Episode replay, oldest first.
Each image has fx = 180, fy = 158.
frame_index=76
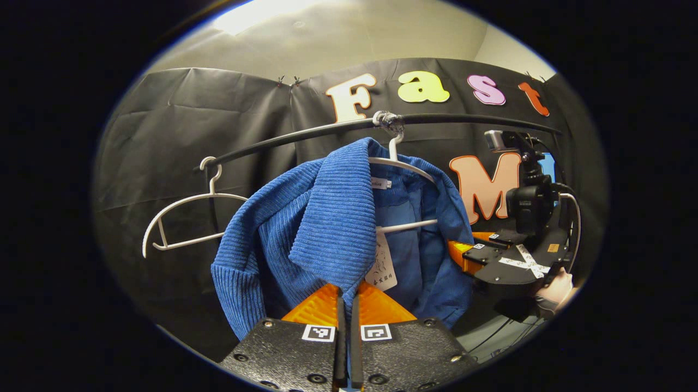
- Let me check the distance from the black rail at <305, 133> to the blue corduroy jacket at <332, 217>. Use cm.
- My estimate is 18.5 centimeters.
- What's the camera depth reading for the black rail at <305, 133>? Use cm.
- 24.1 centimeters or so.
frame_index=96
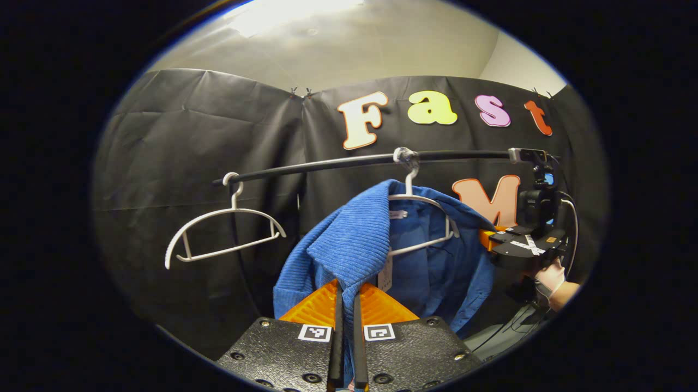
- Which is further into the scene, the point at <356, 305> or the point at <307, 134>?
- The point at <307, 134>.
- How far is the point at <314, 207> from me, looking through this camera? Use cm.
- The camera is 82.1 centimeters from the point at <314, 207>.
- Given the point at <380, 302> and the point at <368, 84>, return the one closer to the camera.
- The point at <380, 302> is the nearer one.
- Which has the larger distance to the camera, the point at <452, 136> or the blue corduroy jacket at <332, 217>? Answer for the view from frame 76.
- My answer is the point at <452, 136>.
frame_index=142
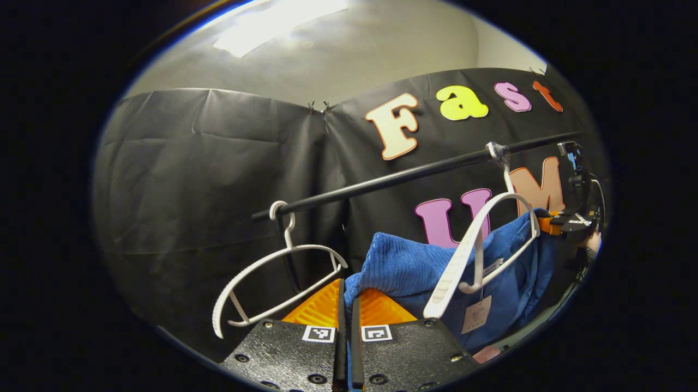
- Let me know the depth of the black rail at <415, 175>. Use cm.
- It's roughly 21.6 centimeters from the lens.
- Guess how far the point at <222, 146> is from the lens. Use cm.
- About 41.8 centimeters.
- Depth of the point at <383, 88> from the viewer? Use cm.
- 74.5 centimeters.
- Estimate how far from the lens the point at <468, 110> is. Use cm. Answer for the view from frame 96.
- 57.2 centimeters.
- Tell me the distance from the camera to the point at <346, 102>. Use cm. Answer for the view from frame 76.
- Around 69.4 centimeters.
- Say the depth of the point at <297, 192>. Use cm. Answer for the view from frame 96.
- Close to 79.8 centimeters.
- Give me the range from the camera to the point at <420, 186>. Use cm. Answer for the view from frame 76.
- It's 26.3 centimeters away.
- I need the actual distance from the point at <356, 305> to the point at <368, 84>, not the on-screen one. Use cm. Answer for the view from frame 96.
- I'd say 104.5 centimeters.
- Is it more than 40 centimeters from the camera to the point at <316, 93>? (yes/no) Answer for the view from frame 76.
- yes
